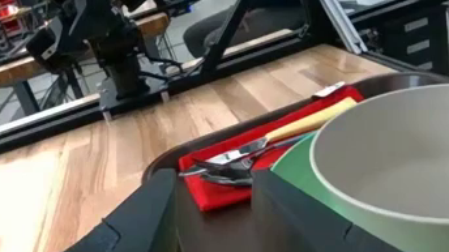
The cloth located at <212, 195> lies roughly 12.3 in from the fingertips.
